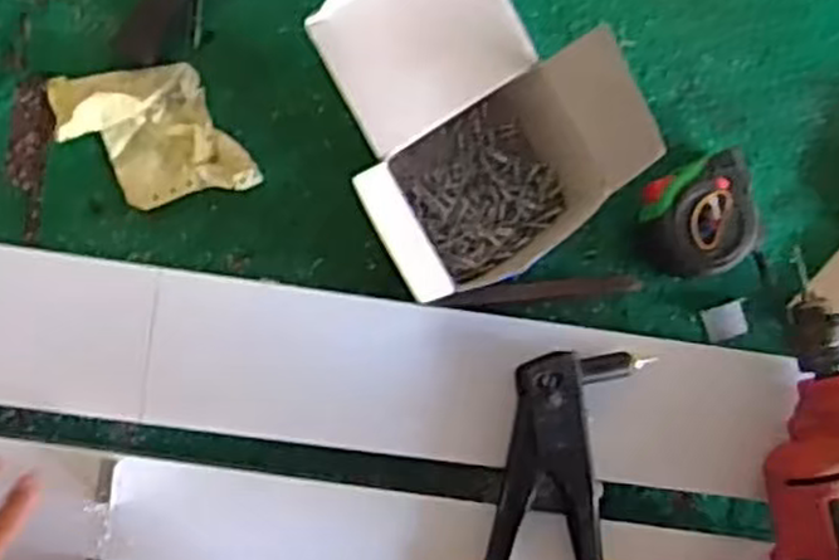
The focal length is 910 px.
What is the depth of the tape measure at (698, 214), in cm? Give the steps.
Endpoints: (705, 154), (705, 278)
Actual span ~ 8.7 cm
Span in pixels = 278 - 154 = 124 px
Depth = focal length * actual span / span in pixels = 910 * 8.7 / 124 = 63.8 cm
